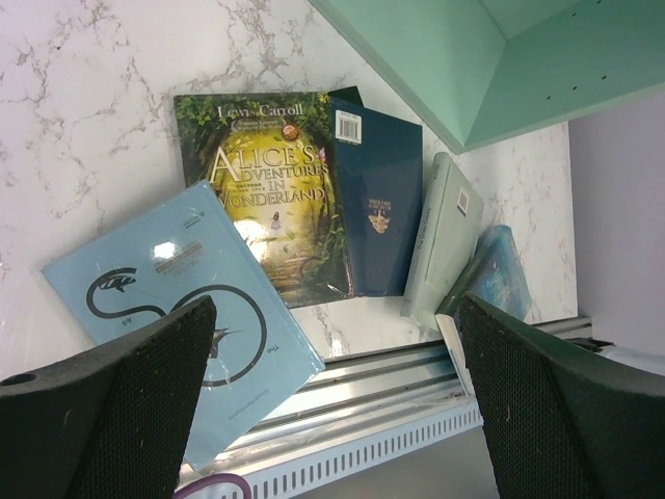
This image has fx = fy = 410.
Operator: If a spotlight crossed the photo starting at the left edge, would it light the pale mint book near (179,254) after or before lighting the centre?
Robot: before
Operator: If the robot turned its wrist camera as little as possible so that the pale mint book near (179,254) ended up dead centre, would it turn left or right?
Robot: left
